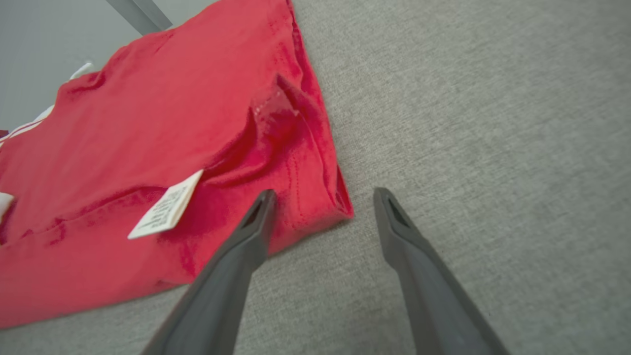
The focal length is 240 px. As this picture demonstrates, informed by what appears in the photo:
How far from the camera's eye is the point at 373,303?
91 millimetres

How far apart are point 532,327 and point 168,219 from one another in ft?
0.443

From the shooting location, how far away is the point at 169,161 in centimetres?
14.6

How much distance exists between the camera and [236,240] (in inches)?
3.15

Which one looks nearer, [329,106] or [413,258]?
[413,258]

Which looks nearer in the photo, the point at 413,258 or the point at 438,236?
the point at 413,258

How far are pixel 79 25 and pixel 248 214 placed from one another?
0.702m

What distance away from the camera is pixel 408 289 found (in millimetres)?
70

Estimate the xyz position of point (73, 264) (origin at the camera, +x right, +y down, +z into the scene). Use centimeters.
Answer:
(-14.5, 5.2, 13.9)

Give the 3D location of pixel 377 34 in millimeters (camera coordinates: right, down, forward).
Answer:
(38, -85, 144)

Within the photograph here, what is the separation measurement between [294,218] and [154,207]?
66 millimetres

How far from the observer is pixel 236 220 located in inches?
4.51

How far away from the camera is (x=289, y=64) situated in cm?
14.4

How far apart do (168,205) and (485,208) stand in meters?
0.131

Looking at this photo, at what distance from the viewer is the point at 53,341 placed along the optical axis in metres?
0.130

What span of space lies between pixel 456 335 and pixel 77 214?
203mm

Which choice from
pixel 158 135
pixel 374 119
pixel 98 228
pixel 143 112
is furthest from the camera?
pixel 143 112

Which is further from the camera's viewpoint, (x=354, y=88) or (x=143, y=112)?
(x=143, y=112)

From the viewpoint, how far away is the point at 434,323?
0.186ft

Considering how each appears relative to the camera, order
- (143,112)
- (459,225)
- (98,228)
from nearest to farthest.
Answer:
1. (459,225)
2. (98,228)
3. (143,112)

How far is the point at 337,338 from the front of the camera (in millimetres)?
91

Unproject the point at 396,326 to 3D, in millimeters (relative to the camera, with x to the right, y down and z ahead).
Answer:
(29, 54, 87)

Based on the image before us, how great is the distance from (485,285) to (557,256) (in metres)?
0.027
